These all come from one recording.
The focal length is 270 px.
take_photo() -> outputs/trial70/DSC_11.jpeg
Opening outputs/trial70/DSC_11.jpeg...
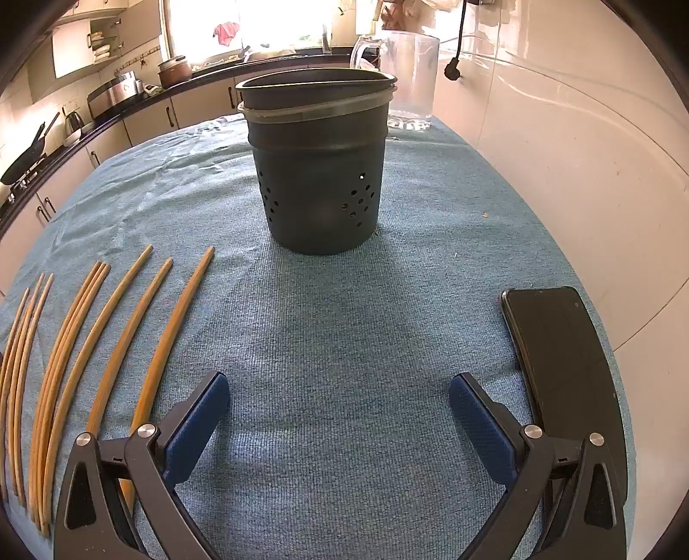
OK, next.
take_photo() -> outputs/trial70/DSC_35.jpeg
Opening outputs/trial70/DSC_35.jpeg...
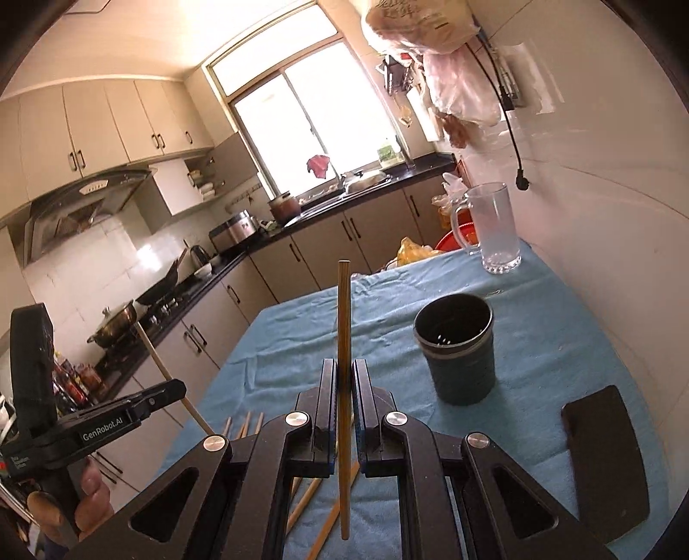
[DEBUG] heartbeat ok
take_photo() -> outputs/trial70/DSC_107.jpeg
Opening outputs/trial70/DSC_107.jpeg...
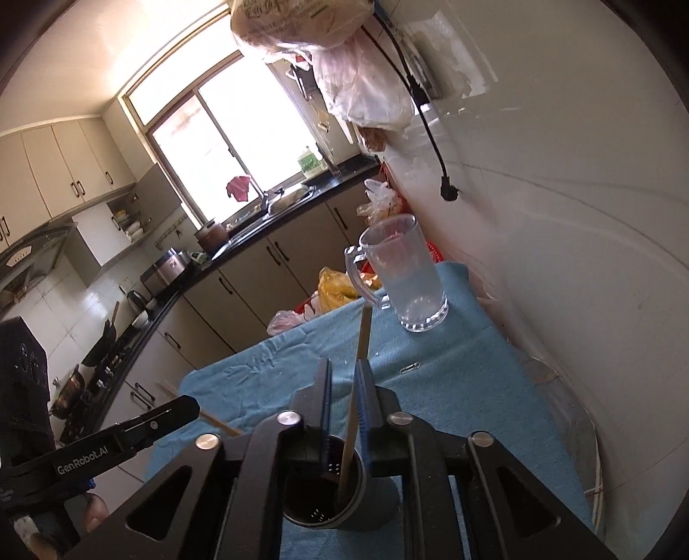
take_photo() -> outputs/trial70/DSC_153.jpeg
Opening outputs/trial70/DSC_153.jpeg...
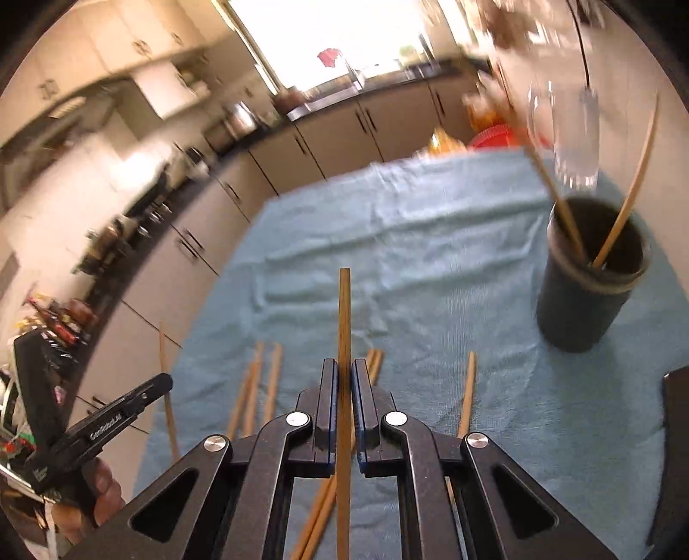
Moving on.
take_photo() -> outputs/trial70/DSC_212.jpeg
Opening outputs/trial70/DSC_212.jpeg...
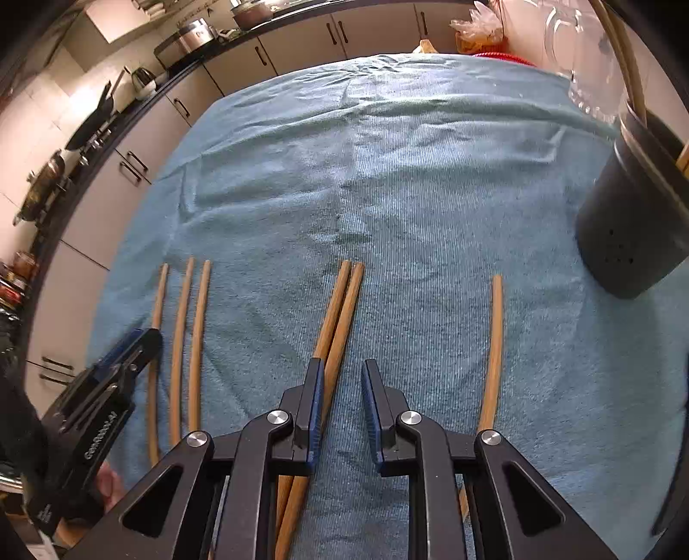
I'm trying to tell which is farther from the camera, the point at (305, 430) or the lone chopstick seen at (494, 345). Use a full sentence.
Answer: Of the point at (305, 430) and the lone chopstick seen at (494, 345), the one with the larger depth is the lone chopstick seen at (494, 345).
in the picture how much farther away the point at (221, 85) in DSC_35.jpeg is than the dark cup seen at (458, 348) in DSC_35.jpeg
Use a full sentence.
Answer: The front-to-back separation from the dark cup seen at (458, 348) in DSC_35.jpeg back to the point at (221, 85) in DSC_35.jpeg is 1400 millimetres.
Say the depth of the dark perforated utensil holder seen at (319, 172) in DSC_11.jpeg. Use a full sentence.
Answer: The dark perforated utensil holder seen at (319, 172) in DSC_11.jpeg appears at a camera distance of 109 millimetres.
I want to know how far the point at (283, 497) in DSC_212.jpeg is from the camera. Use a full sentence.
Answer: The z-distance from the camera to the point at (283, 497) in DSC_212.jpeg is 108 millimetres.
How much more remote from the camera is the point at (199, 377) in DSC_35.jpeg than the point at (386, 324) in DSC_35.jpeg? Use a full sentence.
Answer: Along the depth axis, the point at (199, 377) in DSC_35.jpeg lies beyond the point at (386, 324) in DSC_35.jpeg by 666 millimetres.
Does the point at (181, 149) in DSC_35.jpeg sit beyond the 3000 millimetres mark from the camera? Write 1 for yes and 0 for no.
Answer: 0
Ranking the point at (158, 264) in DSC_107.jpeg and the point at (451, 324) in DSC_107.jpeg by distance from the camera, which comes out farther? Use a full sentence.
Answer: Measured from the camera, the farther of the point at (158, 264) in DSC_107.jpeg and the point at (451, 324) in DSC_107.jpeg is the point at (158, 264) in DSC_107.jpeg.
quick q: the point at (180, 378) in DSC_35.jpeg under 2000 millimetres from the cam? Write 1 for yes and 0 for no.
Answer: 1
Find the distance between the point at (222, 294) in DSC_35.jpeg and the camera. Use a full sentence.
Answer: The z-distance from the camera to the point at (222, 294) in DSC_35.jpeg is 1416 millimetres.
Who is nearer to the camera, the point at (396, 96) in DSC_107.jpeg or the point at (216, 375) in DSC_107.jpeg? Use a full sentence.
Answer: The point at (396, 96) in DSC_107.jpeg and the point at (216, 375) in DSC_107.jpeg differ in depth, and the closer of them is the point at (396, 96) in DSC_107.jpeg.
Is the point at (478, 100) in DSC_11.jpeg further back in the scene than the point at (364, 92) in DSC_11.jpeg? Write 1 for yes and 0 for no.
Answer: 1
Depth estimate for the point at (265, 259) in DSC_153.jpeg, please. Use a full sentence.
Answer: The point at (265, 259) in DSC_153.jpeg lies at roughly 417 millimetres from the camera.
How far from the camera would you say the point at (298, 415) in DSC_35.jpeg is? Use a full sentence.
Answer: Relative to the camera, the point at (298, 415) in DSC_35.jpeg sits at a depth of 80 millimetres.
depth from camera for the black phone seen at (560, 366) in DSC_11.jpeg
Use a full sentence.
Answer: From the lens, the black phone seen at (560, 366) in DSC_11.jpeg is about 91 millimetres away.
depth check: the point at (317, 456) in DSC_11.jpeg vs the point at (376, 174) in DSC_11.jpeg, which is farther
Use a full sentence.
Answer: In terms of distance to the camera, between the point at (317, 456) in DSC_11.jpeg and the point at (376, 174) in DSC_11.jpeg the larger belongs to the point at (376, 174) in DSC_11.jpeg.
